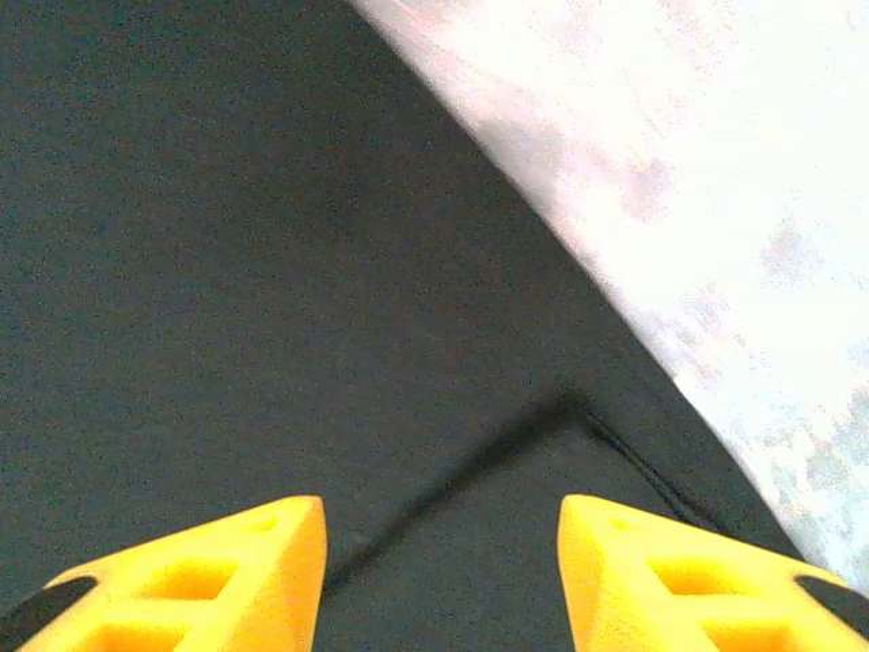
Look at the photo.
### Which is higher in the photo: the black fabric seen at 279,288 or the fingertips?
The black fabric seen at 279,288.

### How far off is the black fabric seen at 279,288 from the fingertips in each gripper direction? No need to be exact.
Left 0.05 meters, up 0.02 meters and forward 0.07 meters.

